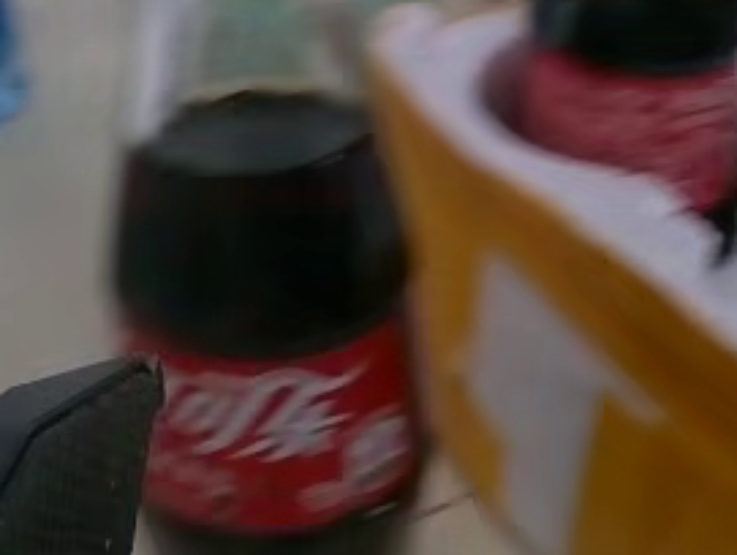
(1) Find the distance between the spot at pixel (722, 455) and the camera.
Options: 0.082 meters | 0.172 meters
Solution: 0.172 meters
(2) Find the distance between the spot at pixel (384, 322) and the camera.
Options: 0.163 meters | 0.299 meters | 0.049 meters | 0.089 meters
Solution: 0.163 meters
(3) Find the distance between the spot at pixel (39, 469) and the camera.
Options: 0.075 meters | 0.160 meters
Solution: 0.075 meters
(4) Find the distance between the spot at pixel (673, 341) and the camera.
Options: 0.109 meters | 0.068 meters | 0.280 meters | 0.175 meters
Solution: 0.175 meters
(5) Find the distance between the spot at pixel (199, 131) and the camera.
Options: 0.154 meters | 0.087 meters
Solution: 0.154 meters
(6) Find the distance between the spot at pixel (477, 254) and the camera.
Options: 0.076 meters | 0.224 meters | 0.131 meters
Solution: 0.224 meters
